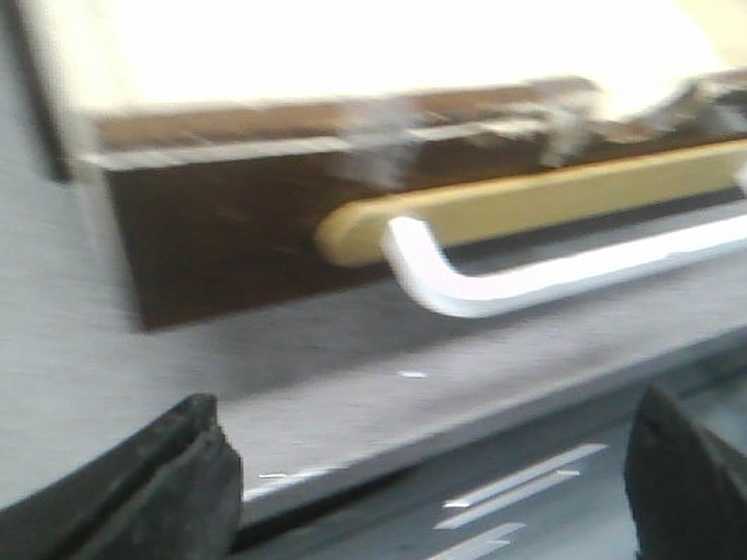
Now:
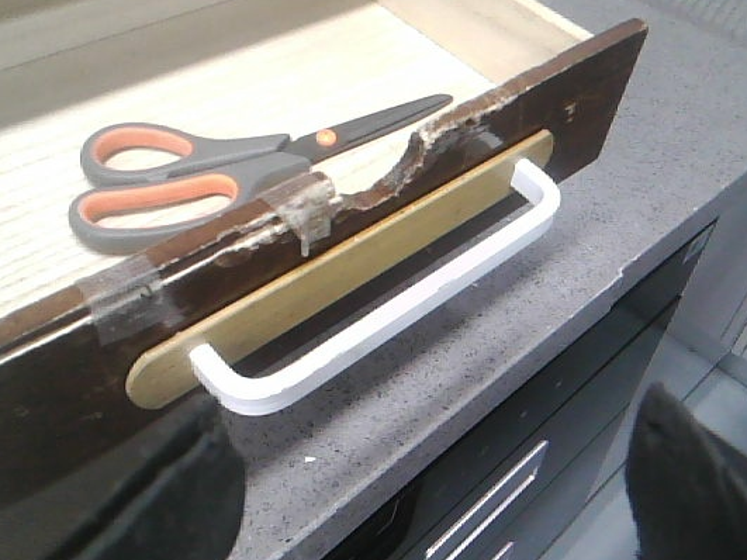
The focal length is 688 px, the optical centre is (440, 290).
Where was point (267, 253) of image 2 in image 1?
[517, 149]
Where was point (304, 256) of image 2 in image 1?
[541, 166]
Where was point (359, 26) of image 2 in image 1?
out of view
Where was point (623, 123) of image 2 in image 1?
out of view
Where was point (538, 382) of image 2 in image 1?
[627, 386]
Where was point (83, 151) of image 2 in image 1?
out of view
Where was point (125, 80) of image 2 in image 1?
out of view
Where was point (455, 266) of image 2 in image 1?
[683, 239]
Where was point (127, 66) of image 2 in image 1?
out of view
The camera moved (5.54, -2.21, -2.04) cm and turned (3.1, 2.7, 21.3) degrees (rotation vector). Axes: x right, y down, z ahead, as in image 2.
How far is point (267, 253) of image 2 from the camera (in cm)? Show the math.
Match in image 1: (517, 149)
Lens distortion: small
Corrected for the turn = (517, 149) rotated by (-3.1, -2.7, -21.3) degrees = (436, 175)
Disparity in x = 436 - 267 = 169 px
Pixels from centre = 436 - 440 = -4 px
Depth = (focal length · move right - pixels from centre · move ahead) / disparity = (688 · 5.54 - (-4) · (-2.04)) / 169 = (3811.52 - 8.16) / 169 = 3803.36 / 169 = 22.5 cm
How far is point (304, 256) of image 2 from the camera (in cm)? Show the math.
Match in image 1: (541, 166)
Lens distortion: small
Corrected for the turn = (541, 166) rotated by (-3.1, -2.7, -21.3) degrees = (464, 182)
Disparity in x = 464 - 304 = 160 px
Pixels from centre = 464 - 440 = 24 px
Depth = (focal length · move right - pixels from centre · move ahead) / disparity = (688 · 5.54 - 24 · (-2.04)) / 160 = (3811.52 - (-48.96)) / 160 = 3860.48 / 160 = 24.1 cm
